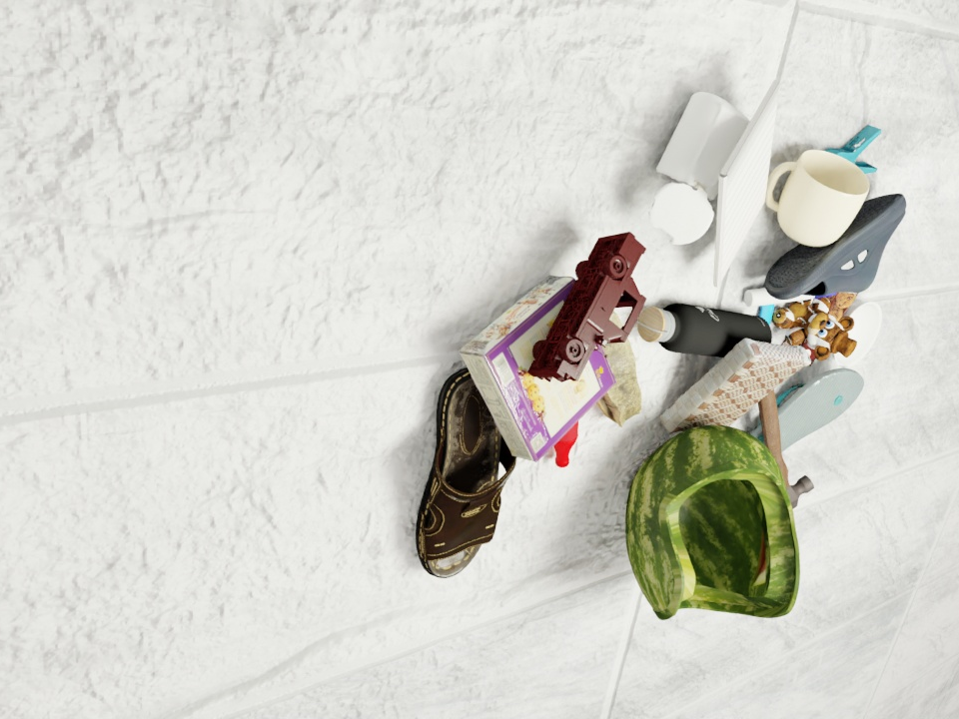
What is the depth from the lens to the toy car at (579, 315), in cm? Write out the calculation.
Edges: (632, 234), (553, 380)
Actual span across the view ≈ 17.1 cm
Span in pixels = sqrt((632 - 553)^2 + (380 - 234)^2) = 166 px
Focal length ≈ 920 px
Depth = focal length * actual span / span in pixels = 920 * 17.1 / 166 = 94.8 cm
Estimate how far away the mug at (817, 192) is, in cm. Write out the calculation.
Edges: (766, 196), (868, 196)
Actual span across the view ≈ 13.0 cm
Span in pixels = 868 - 766 = 102 px
Depth = focal length * actual span / span in pixels = 920 * 13.0 / 102 = 117.3 cm
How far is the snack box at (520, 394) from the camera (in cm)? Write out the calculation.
Edges: (510, 307), (572, 426)
Actual span across the view ≈ 14.4 cm
Span in pixels = sqrt((572 - 510)^2 + (426 - 307)^2) = 134 px
Depth = focal length * actual span / span in pixels = 920 * 14.4 / 134 = 98.9 cm
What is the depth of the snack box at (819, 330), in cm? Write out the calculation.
Edges: (772, 323), (854, 323)
Actual span across the view ≈ 12.0 cm
Span in pixels = 854 - 772 = 82 px
Depth = focal length * actual span / span in pixels = 920 * 12.0 / 82 = 134.6 cm
